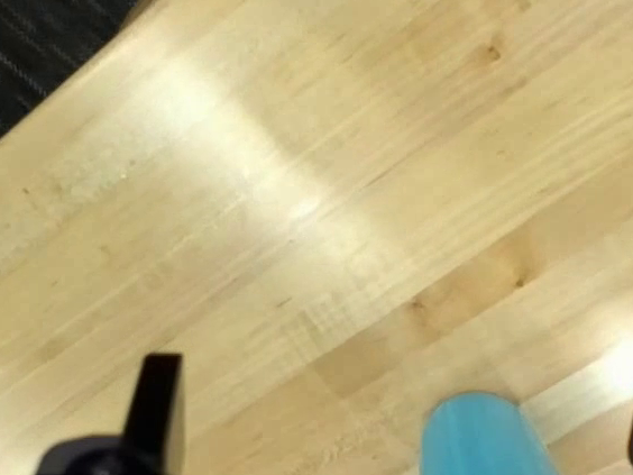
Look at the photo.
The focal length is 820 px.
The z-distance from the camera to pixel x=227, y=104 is thirty-nine centimetres.
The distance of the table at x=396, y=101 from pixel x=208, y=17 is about nine centimetres.
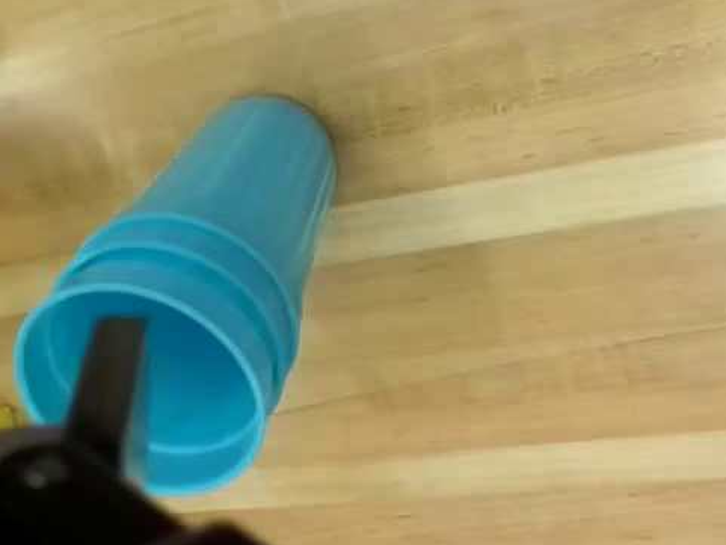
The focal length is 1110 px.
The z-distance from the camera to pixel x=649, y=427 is forty-seven centimetres.
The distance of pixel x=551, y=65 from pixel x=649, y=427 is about seventeen centimetres.
